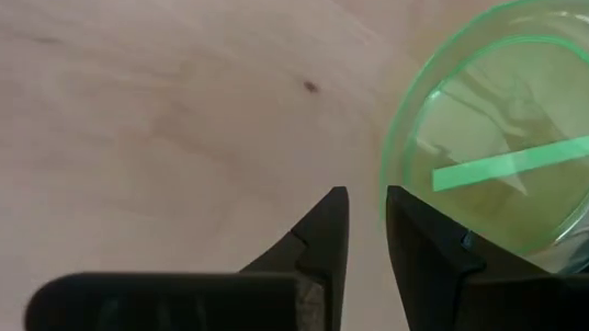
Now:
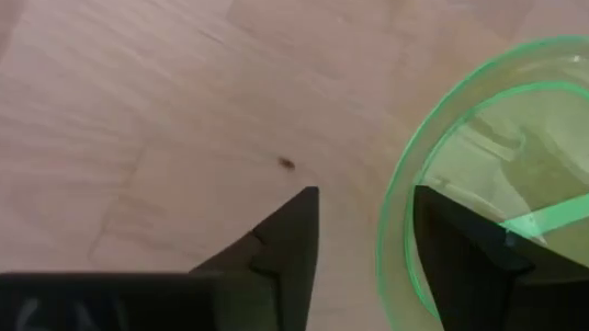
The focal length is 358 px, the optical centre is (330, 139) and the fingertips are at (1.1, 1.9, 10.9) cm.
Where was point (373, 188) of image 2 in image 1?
[382, 116]
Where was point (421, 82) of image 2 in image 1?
[431, 23]
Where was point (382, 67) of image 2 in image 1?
[399, 6]
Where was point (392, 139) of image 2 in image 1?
[402, 72]
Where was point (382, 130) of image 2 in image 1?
[393, 64]
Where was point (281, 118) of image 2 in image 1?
[308, 46]
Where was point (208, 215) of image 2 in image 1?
[242, 127]
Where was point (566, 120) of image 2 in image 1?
[549, 70]
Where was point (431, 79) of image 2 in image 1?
[440, 21]
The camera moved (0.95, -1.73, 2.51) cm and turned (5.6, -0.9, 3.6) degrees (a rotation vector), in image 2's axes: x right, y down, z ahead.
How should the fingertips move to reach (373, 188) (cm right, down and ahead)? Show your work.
Match in image 1: (382, 116)
Lens distortion: small
Without the rotation = (382, 116) rotated by (-5.6, 0.9, -3.6) degrees = (387, 148)
Shift in y = 148 - 188 = -40 px
Pixels from centre = 148 - 139 = 9 px
Depth = (focal length * move down - pixels from centre * move ahead) / shift = (358 * (-1.73) - 9 * 2.51) / (-40) = (-619.34 - 22.59) / (-40) = -641.93 / (-40) = 16.0 cm
Right of the camera = (x - centre x) * depth / focal length = (373 - 330) * 16.0 / 358 = 1.9 cm
Down from the camera = (y - centre y) * depth / focal length = (188 - 139) * 16.0 / 358 = 2.2 cm
Offset = (right, down, depth) - fingertips = (1.9, 2.2, 16.0) - (1.1, 1.9, 10.9) = (0.8, 0.3, 5.1) cm
Would the fingertips close on that exact spot? no
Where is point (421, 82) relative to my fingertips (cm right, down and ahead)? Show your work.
Match in image 1: (431, 23)
Lens distortion: small
Without the rotation = (431, 23) rotated by (-5.6, 0.9, -3.6) degrees = (428, 54)
Shift in y = 54 - 82 = -28 px
Pixels from centre = 54 - 139 = -85 px
Depth = (focal length * move down - pixels from centre * move ahead) / shift = (358 * (-1.73) - (-85) * 2.51) / (-28) = (-619.34 - (-213.35)) / (-28) = -405.99 / (-28) = 14.5 cm
Right of the camera = (x - centre x) * depth / focal length = (421 - 330) * 14.5 / 358 = 3.7 cm
Down from the camera = (y - centre y) * depth / focal length = (82 - 139) * 14.5 / 358 = -2.3 cm
Offset = (right, down, depth) - fingertips = (3.7, -2.3, 14.5) - (1.1, 1.9, 10.9) = (2.6, -4.2, 3.6) cm
Would the fingertips close on that exact spot? no
